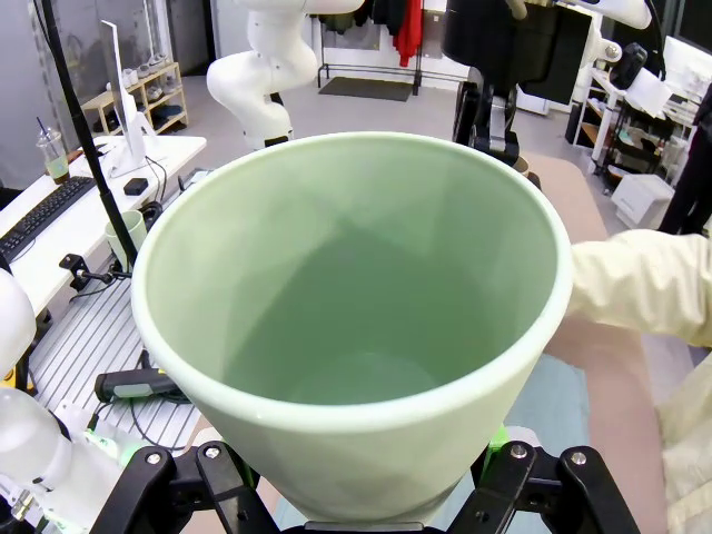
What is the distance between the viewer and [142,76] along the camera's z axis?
2.661m

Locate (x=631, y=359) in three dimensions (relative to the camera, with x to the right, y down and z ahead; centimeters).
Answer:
(41.4, 12.5, 49.6)

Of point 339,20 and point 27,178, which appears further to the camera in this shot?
point 339,20

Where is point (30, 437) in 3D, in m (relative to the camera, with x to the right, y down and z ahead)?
(-0.366, 0.181, 0.318)

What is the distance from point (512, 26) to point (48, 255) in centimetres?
104.4

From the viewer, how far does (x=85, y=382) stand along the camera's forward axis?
0.622 meters

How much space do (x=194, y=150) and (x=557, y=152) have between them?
9.612 feet

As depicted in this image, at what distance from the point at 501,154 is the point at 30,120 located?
3.193 meters

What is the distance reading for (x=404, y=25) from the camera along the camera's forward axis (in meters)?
3.460

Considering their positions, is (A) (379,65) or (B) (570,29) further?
(A) (379,65)

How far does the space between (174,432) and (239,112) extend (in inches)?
25.87

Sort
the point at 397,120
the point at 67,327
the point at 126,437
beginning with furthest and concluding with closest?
the point at 397,120 → the point at 67,327 → the point at 126,437

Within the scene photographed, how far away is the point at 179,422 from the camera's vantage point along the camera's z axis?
586mm

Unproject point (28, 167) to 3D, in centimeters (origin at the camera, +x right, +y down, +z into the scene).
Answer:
(-238.2, -79.5, 214.9)

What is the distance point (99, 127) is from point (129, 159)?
201.9cm

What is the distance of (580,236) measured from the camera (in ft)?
2.329

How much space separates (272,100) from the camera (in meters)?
0.840

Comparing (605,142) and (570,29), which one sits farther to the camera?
(605,142)

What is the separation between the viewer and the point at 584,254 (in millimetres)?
416

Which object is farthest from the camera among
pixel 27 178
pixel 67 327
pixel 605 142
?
pixel 605 142

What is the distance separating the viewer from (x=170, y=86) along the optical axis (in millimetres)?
3078

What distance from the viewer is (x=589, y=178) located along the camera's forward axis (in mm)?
2693

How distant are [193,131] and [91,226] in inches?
107.01
